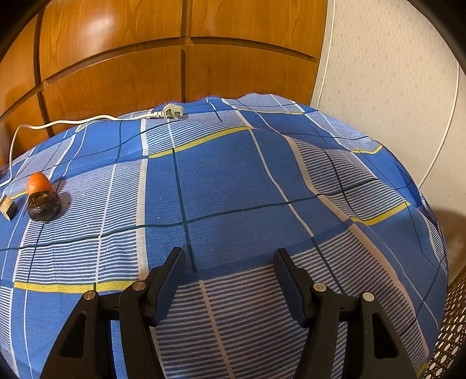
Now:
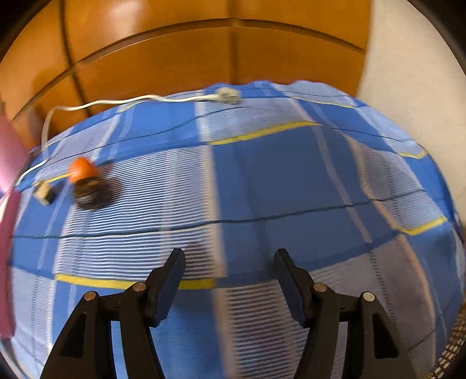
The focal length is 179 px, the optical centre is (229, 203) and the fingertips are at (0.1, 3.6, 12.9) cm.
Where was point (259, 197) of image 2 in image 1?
[189, 201]
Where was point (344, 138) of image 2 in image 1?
[285, 141]
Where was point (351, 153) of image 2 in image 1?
[292, 153]
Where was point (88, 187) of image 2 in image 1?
[39, 200]
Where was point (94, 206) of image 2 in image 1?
[45, 218]
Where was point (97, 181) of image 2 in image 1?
[48, 194]
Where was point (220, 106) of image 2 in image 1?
[163, 121]
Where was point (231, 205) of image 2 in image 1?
[159, 210]
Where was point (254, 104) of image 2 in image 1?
[196, 117]
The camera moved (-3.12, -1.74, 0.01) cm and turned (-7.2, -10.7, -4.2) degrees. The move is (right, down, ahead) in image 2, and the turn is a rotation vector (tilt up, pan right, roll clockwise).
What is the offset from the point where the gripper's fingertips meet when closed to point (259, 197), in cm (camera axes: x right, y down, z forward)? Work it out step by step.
Match in image 1: (189, 201)
Lens distortion: small
Corrected for the turn = (189, 201) rotated by (7.2, 10.7, 4.2) degrees = (224, 177)
Disparity in x = 224 - 259 = -35 px
Pixels from centre = 224 - 229 = -5 px
Depth = (focal length · move right - pixels from centre · move ahead) / disparity = (179 · (-3.12) - (-5) · 0.01) / (-35) = (-558.48 - (-0.05)) / (-35) = -558.43 / (-35) = 16.0 cm
Right of the camera = (x - centre x) · depth / focal length = (259 - 229) · 16.0 / 179 = 2.7 cm
Down from the camera = (y - centre y) · depth / focal length = (197 - 203) · 16.0 / 179 = -0.5 cm
From the fingertips = (right, down, depth) - fingertips = (2.7, -0.5, 16.0) - (0.1, 3.6, 12.9) = (2.6, -4.1, 3.1) cm
Between the fingers? no
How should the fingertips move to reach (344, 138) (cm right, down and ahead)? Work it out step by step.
Match in image 1: (285, 141)
Lens distortion: too large to triangulate
Estimated depth ≈ 16.6 cm
Right of the camera ≈ 13.4 cm
Down from the camera ≈ -7.4 cm
From the fingertips = (right, down, depth) - fingertips = (13.4, -7.4, 16.6) - (0.1, 3.6, 12.9) = (13.3, -11.0, 3.7) cm
Between the fingers? no
